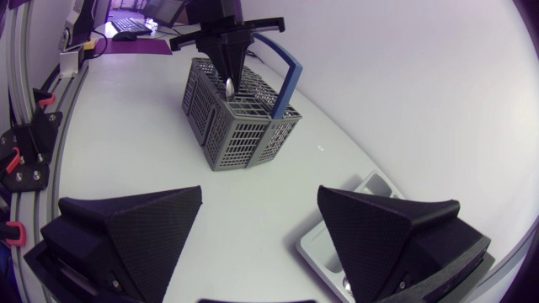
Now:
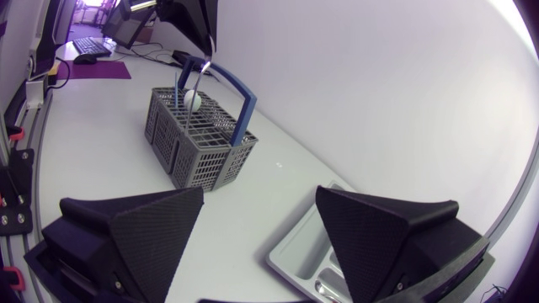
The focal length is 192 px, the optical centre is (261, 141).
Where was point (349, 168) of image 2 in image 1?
[390, 161]
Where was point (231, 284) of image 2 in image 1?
[252, 270]
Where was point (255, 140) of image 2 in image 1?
[299, 116]
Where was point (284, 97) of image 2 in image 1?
[328, 80]
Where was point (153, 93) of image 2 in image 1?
[193, 62]
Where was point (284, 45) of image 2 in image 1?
[329, 27]
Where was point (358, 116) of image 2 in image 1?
[403, 106]
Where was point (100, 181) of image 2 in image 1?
[128, 148]
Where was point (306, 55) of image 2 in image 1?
[351, 38]
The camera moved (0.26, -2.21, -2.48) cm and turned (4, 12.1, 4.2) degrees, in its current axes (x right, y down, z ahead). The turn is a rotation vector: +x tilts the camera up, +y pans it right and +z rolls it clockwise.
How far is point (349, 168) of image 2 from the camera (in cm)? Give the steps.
Match in image 1: (390, 161)
Lens distortion: too large to triangulate
Depth: about 72.4 cm
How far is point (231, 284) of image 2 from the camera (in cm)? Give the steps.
Match in image 1: (252, 270)
Lens distortion: too large to triangulate
Depth: about 21.9 cm
